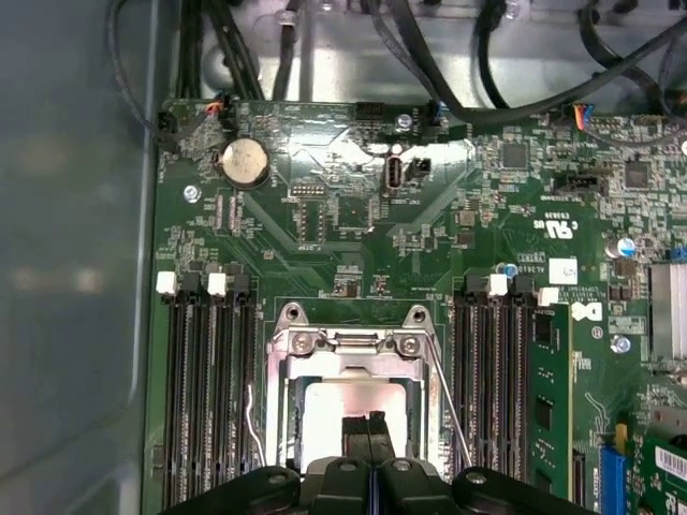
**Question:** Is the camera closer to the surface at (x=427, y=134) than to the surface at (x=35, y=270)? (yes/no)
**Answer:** no

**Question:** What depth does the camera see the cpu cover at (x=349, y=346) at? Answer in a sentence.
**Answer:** The camera is 0.182 meters from the cpu cover at (x=349, y=346).

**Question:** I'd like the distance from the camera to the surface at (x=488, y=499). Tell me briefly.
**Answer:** Depth: 0.094 meters.

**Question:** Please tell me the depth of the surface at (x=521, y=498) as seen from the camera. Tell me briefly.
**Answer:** Depth: 0.093 meters.

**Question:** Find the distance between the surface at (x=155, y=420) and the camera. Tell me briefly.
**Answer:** Approximately 0.182 meters.

